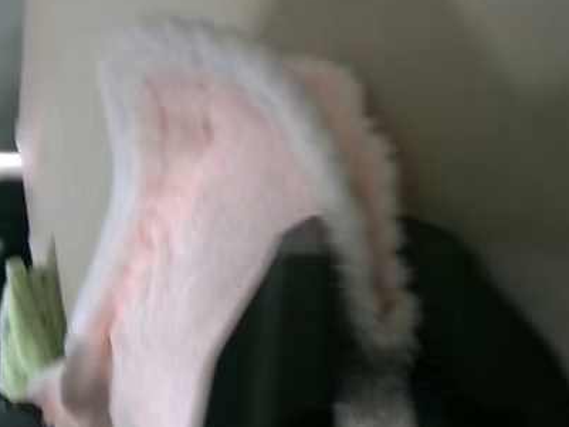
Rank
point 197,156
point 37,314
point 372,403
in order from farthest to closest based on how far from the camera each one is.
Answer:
1. point 37,314
2. point 197,156
3. point 372,403

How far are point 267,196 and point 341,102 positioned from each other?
2.8 centimetres

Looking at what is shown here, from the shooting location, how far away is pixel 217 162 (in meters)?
0.132

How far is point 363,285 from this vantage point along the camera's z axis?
0.073m

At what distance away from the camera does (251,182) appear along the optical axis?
11.8cm

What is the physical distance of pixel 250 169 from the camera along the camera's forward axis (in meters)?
0.117

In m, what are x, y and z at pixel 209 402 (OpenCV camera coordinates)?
(-0.009, 0.022, 0.067)

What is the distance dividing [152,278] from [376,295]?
111mm

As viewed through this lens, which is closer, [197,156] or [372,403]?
[372,403]

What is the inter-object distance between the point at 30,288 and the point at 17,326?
0.122 feet

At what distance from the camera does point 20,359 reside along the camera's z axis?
0.522 m

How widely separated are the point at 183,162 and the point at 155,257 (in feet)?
0.118

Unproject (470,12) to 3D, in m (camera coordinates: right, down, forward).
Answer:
(0.029, -0.032, 0.085)

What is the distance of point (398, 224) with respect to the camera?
0.254ft

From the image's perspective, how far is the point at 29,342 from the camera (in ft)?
1.699

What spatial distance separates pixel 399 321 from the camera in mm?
71

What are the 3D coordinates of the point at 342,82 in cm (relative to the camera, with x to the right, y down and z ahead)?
(1.0, -2.2, 9.5)

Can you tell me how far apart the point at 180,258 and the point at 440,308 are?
0.326 ft

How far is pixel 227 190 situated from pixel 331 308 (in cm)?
6.9

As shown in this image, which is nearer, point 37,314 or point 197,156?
point 197,156

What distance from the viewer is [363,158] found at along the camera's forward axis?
8.6 cm

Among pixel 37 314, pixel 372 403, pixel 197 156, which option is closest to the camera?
pixel 372 403
